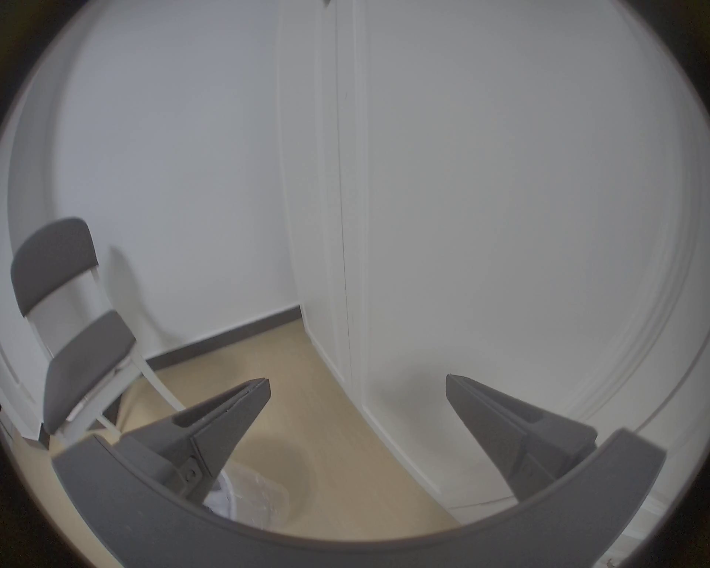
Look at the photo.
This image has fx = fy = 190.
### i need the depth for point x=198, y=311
716 mm.

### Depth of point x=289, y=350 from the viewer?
852 mm.

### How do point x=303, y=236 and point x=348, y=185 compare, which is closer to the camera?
Point x=348, y=185.

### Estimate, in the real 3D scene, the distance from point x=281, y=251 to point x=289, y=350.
462 mm.

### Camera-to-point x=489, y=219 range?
117 mm.

